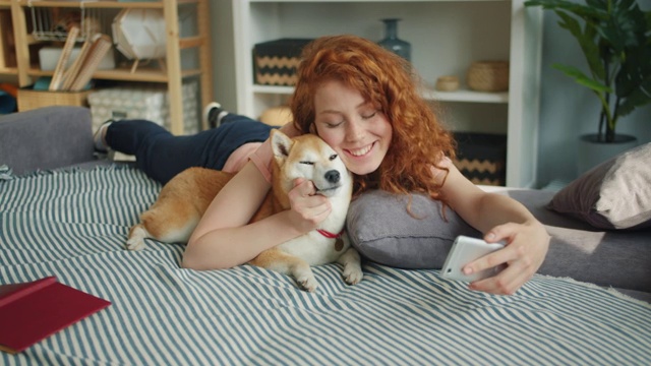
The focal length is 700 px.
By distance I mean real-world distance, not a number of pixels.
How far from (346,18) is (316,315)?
2392 mm

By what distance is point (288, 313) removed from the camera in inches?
42.6

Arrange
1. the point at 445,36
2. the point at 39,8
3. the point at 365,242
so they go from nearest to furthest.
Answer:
1. the point at 365,242
2. the point at 445,36
3. the point at 39,8

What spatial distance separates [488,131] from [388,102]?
2.04m

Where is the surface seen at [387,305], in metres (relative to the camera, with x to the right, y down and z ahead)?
(0.10, 0.19, 1.10)

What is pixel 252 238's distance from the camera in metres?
1.23

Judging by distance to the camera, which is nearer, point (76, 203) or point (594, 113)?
point (76, 203)

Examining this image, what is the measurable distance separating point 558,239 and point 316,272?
0.44m

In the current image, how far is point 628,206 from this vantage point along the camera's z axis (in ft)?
4.00

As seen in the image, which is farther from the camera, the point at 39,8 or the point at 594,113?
the point at 39,8

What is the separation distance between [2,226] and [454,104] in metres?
2.15

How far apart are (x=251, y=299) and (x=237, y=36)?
2167 mm

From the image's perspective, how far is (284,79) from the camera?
10.3 feet

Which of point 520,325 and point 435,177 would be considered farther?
point 435,177

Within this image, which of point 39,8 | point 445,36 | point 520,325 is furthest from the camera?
point 39,8

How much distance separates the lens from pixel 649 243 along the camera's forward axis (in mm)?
1237

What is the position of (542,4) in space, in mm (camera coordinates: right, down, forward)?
(757, -623, 2443)

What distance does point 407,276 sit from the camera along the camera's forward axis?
1.21m

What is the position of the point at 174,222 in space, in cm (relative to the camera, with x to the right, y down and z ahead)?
(-31, 8, 142)

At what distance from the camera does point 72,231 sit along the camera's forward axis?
1.54m

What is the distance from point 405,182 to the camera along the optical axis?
4.38 ft

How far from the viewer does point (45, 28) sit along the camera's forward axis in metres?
3.73

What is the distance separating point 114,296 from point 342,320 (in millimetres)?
362
